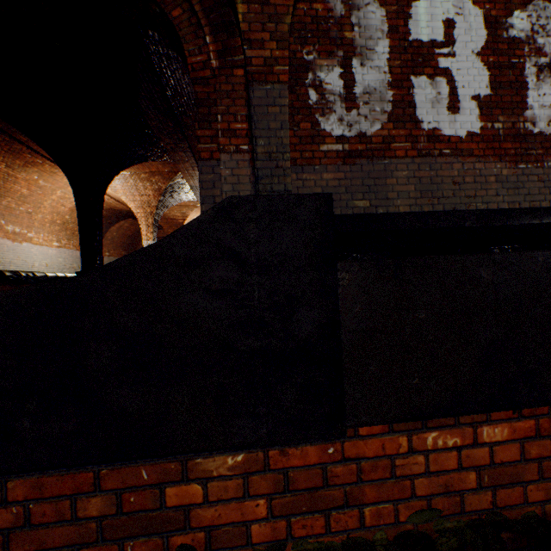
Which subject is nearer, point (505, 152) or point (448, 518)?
point (448, 518)

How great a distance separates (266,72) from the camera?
325 cm

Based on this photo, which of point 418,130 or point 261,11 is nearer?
point 261,11

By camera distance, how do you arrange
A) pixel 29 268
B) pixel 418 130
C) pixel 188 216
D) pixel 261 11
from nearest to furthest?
pixel 261 11
pixel 418 130
pixel 29 268
pixel 188 216

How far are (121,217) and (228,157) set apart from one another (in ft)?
57.5

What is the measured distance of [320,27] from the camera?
11.7ft

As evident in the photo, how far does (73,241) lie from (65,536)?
1748cm

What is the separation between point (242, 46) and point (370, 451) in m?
4.23

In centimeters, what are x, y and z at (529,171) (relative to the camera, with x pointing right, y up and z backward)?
(350, 143, -380)

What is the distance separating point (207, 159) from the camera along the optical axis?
3.44m

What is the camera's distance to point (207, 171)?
135 inches

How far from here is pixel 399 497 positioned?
4.00ft

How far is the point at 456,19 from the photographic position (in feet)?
12.3

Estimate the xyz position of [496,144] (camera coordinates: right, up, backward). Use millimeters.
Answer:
(3015, 1793, -3762)

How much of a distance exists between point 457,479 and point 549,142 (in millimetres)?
4842

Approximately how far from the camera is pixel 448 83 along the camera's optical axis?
12.2 ft

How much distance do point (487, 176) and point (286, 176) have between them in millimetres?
2794

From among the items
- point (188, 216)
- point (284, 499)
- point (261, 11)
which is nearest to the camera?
point (284, 499)

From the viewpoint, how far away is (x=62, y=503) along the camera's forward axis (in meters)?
1.09

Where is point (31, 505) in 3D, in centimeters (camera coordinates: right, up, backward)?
(-95, -90, -108)

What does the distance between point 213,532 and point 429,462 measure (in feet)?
3.20

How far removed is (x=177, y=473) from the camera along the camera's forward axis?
1.13 meters
